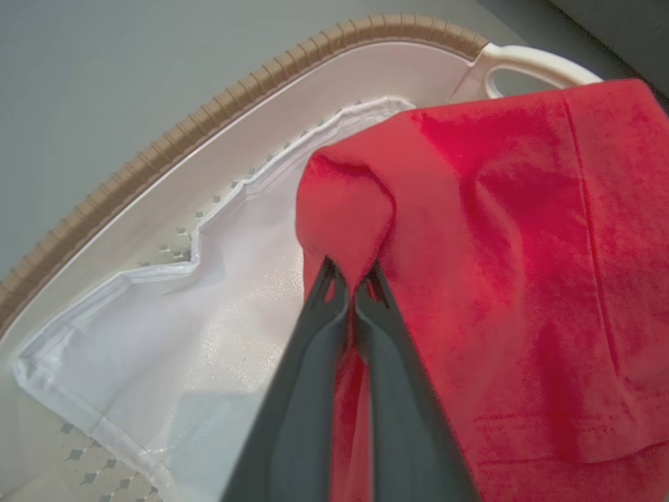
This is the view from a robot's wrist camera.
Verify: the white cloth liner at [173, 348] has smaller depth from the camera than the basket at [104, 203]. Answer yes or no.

No

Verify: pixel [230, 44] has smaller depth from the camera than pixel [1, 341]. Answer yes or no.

No

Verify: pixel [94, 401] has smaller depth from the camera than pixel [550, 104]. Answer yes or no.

No

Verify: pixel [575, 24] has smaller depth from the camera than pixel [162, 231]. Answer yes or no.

No

